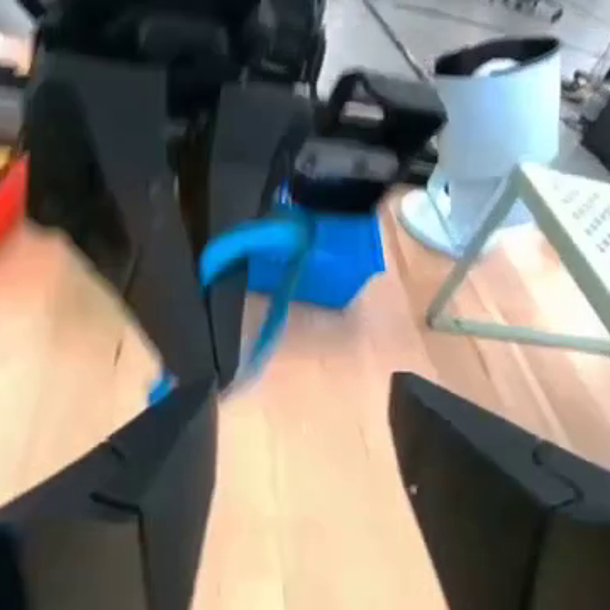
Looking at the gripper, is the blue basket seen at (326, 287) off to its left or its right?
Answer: From what I can see, right.
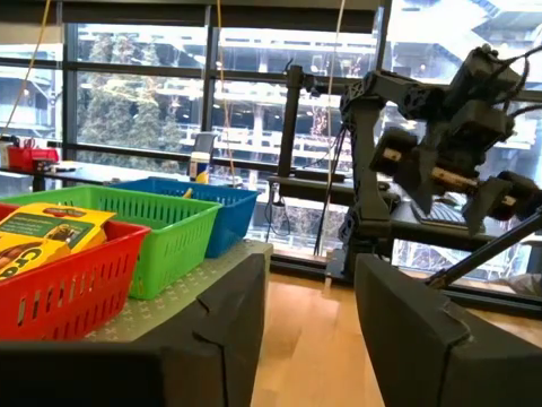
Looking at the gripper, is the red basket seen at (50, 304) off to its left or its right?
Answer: From what I can see, left.
